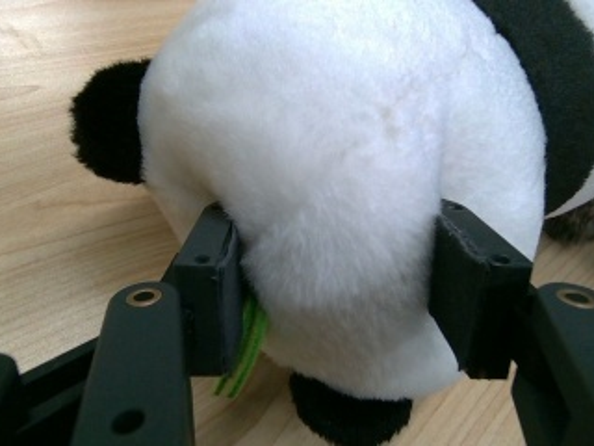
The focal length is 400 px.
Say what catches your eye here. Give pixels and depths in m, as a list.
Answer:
- small green strip (245, 350): 0.095 m
- white plush (335, 186): 0.093 m

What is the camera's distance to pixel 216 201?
96 millimetres

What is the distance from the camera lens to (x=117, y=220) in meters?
0.157

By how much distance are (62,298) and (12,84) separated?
0.336ft

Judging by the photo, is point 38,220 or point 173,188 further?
point 38,220

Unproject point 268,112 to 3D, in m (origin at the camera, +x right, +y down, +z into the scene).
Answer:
(-0.007, -0.026, 0.093)

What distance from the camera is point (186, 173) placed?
0.096 meters

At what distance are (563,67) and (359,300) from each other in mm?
93

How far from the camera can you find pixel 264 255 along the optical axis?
90 millimetres

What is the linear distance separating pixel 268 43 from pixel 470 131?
5.7 cm

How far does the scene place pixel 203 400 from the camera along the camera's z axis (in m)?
0.134

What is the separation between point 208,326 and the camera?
0.075 metres

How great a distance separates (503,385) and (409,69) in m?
0.156

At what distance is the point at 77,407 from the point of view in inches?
2.60

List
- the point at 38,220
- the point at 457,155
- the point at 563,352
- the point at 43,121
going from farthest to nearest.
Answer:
the point at 43,121 > the point at 38,220 > the point at 457,155 > the point at 563,352

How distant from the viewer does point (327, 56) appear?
9.3 centimetres

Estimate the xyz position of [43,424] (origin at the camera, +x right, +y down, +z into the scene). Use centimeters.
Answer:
(-3.9, 3.1, 6.2)

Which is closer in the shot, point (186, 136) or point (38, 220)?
point (186, 136)
